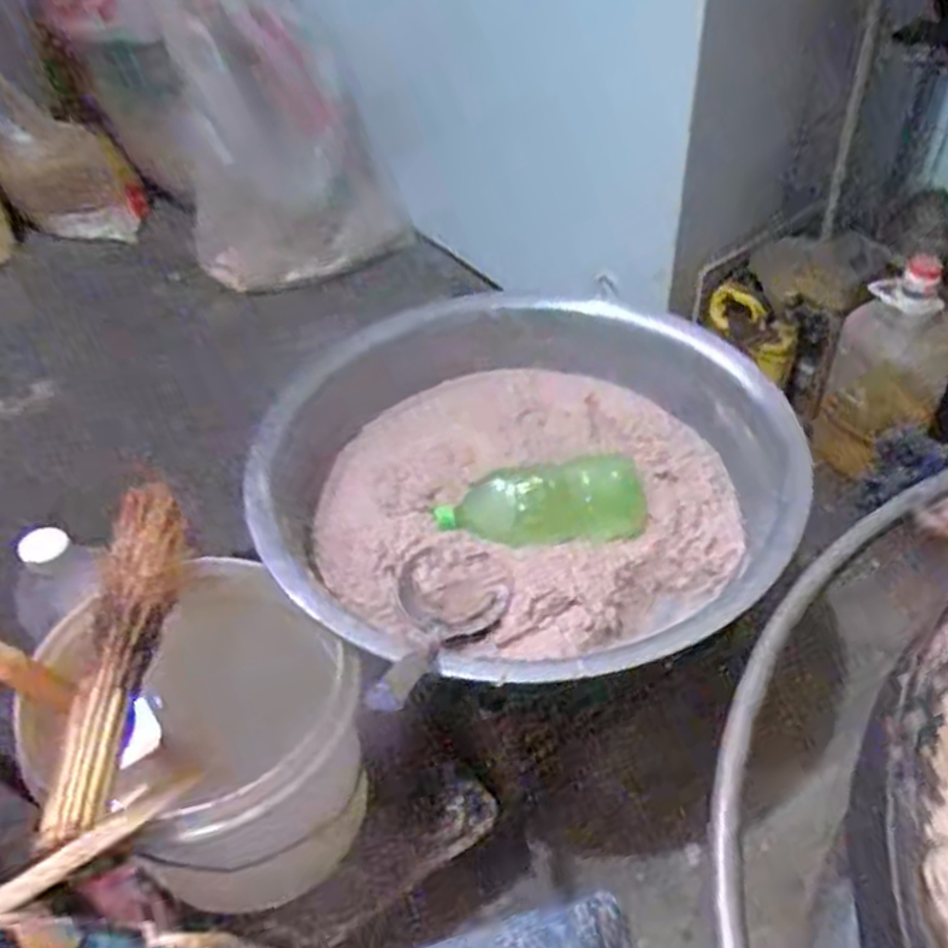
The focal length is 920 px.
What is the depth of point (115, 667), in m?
0.753
